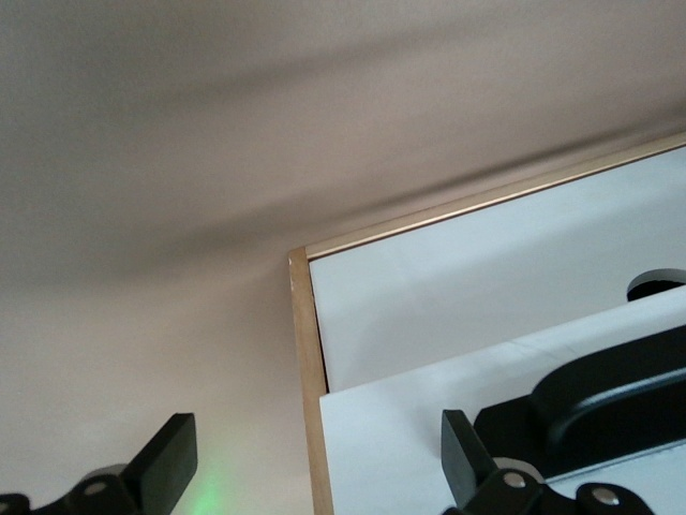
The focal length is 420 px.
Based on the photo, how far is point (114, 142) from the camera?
0.207 m

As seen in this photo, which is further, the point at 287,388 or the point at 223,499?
the point at 223,499

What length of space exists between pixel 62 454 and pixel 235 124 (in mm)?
361

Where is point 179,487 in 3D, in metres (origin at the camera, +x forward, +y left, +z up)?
(0.135, 0.055, -0.074)

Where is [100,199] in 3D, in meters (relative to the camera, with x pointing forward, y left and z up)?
(0.225, 0.135, 0.034)

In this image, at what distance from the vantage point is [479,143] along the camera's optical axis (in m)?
0.247

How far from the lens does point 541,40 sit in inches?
8.40

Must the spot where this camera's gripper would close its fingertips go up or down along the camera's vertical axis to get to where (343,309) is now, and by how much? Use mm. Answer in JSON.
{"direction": "up", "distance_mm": 36}

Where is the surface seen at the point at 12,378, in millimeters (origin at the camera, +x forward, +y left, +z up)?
(303, 246, -85)

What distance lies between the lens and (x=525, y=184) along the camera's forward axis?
10.58 inches

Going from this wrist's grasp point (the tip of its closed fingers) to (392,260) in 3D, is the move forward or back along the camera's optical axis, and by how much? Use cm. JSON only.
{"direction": "forward", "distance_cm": 8.5}

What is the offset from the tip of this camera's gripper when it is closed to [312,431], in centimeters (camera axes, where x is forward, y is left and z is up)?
(1.6, 0.4, -1.1)

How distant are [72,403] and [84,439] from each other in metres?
0.058

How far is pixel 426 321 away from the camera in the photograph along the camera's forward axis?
0.212 meters

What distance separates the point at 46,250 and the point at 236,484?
1.196ft

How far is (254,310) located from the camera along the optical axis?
11.91 inches

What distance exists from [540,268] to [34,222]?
27.8 cm

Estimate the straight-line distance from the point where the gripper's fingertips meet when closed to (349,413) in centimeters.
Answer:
1.6

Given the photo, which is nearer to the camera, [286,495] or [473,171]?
[473,171]

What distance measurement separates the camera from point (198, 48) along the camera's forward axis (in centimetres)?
18.8

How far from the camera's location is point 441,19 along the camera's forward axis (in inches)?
7.81

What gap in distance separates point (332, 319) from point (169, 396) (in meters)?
0.209

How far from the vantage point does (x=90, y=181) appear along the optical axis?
0.717ft

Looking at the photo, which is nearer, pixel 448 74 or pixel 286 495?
pixel 448 74

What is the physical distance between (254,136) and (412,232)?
0.111 metres

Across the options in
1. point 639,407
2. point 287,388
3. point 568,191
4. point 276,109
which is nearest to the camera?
point 639,407

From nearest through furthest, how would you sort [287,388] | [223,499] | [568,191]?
[568,191] < [287,388] < [223,499]
